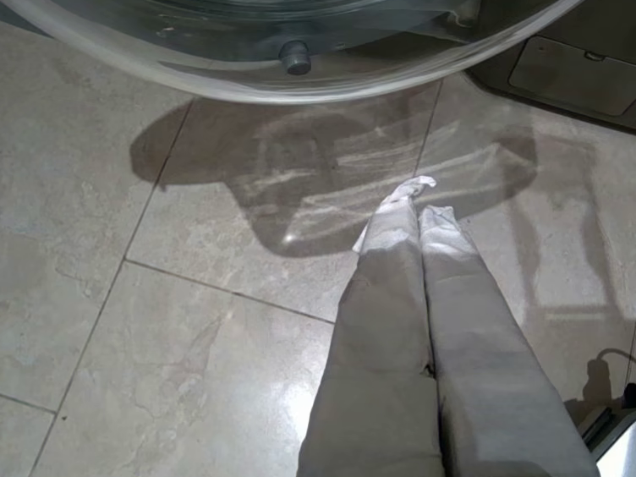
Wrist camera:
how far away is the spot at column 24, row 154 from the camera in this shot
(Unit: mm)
820 mm
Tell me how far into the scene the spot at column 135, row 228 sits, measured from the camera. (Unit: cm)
78.0 cm
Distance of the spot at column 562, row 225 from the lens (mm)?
743 mm
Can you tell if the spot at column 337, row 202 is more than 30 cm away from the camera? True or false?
true
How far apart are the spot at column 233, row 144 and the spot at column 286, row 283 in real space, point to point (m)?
0.220 m
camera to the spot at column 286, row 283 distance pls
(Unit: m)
0.745 m
